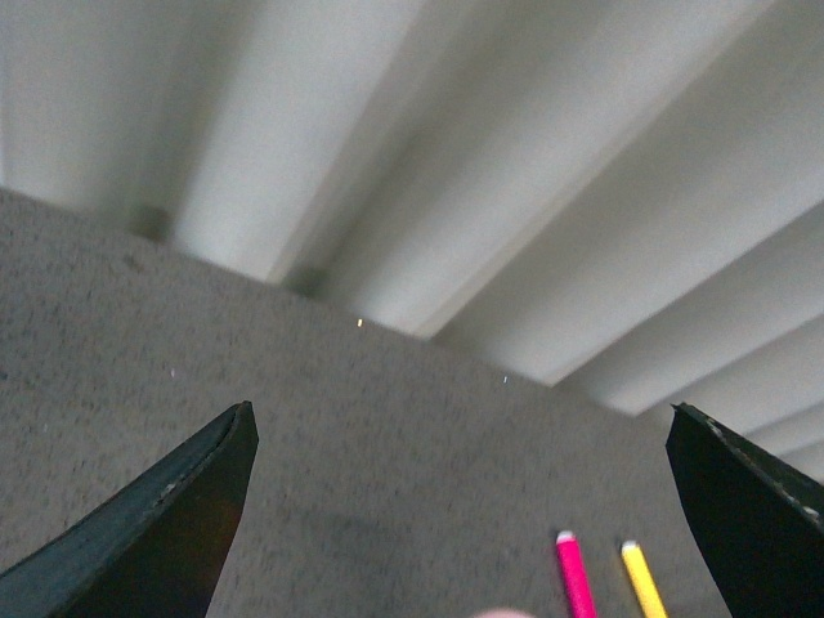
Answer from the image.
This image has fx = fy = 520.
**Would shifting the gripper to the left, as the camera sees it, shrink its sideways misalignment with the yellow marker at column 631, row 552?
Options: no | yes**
no

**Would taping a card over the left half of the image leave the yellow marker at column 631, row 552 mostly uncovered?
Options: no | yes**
yes

